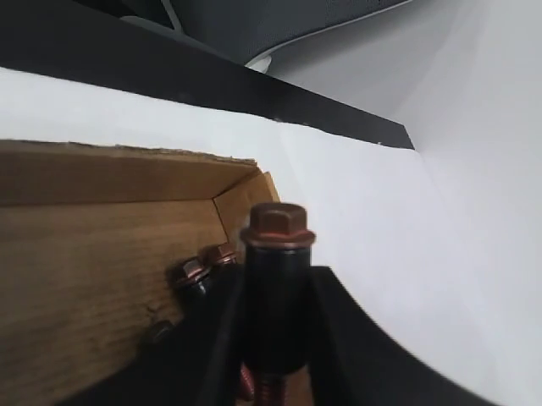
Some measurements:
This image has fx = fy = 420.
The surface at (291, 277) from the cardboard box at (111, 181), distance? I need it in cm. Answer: roughly 11.1 cm
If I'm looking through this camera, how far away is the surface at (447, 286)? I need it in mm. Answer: roughly 494 mm
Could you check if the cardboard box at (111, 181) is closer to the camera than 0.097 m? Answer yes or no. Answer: no
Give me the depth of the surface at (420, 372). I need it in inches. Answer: roughly 2.7 in
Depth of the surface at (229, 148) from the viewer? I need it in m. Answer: roughly 0.295 m
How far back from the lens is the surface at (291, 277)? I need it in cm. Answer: roughly 10.1 cm
